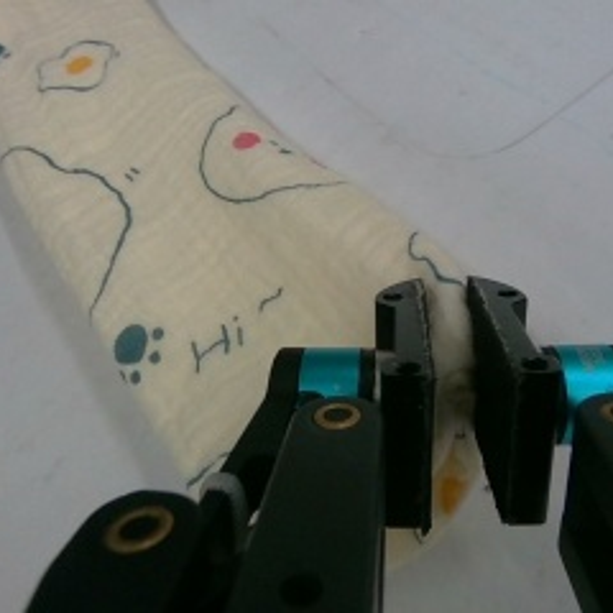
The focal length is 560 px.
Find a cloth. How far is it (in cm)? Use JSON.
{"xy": [228, 254], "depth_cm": 16.4}
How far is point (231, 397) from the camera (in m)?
0.139
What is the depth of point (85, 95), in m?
0.213
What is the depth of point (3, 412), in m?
0.163
